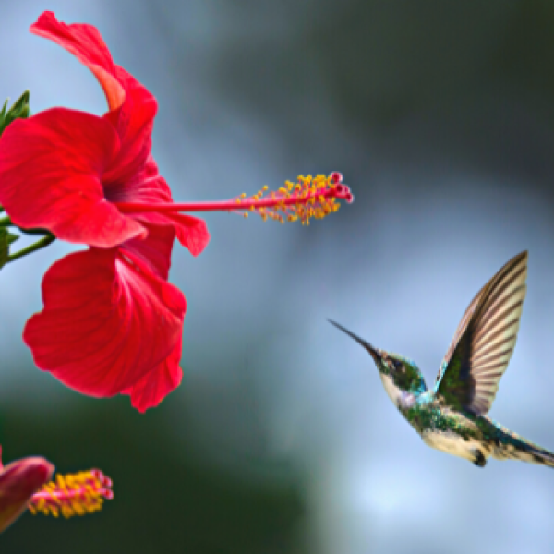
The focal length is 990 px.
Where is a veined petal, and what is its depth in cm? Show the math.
Location: (104, 322)
Endpoints: (30, 348), (182, 295)
Apparent size = √((182 − 30)² + (348 − 295)²) = 161 px
Real size ≈ 4.6 cm
Distance = focal length × real size / apparent size = 990 × 4.6 / 161 = 28.3 cm
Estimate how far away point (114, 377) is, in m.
0.29
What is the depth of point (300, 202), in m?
0.32
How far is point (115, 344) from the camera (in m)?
0.29
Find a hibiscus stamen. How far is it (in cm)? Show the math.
Location: (270, 203)
Endpoints: (120, 210), (353, 196)
Apparent size = √((353 − 120)² + (210 − 196)²) = 233 px
Real size ≈ 7.5 cm
Distance = focal length × real size / apparent size = 990 × 7.5 / 233 = 31.9 cm
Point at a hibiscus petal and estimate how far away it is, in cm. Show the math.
Location: (115, 91)
Endpoints: (51, 12), (145, 160)
Apparent size = √((145 − 51)² + (160 − 12)²) = 175 px
Real size ≈ 5.6 cm
Distance = focal length × real size / apparent size = 990 × 5.6 / 175 = 31.7 cm
